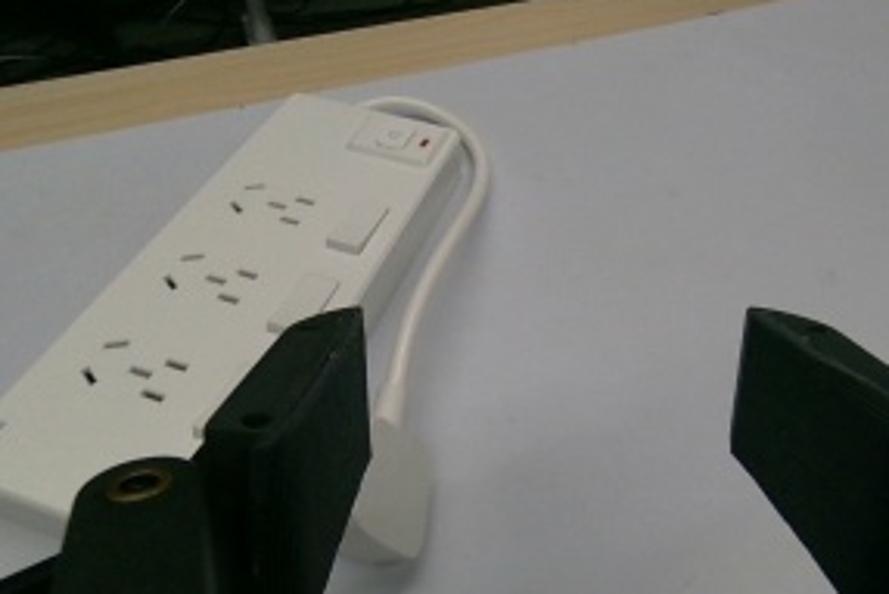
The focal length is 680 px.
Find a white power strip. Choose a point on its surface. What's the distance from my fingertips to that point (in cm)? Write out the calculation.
Where the fingertips would meet: at (567, 363), depth ≈ 11.2 cm
White power strip: at (293, 237), depth ≈ 26.0 cm
Forward = object depth - fingertip depth = 26.0 - 11.2 = 14.8 cm
Right of the fingertips ≈ -9.2 cm
Down from the fingertips ≈ -4.6 cm
Distance = sqrt(forward^2 + right^2 + down^2) = sqrt(14.8^2 + (-9.2)^2 + (-4.6)^2) = 18.0 cm
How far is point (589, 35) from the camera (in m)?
0.463
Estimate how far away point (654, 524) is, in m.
0.222
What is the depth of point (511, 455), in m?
0.234
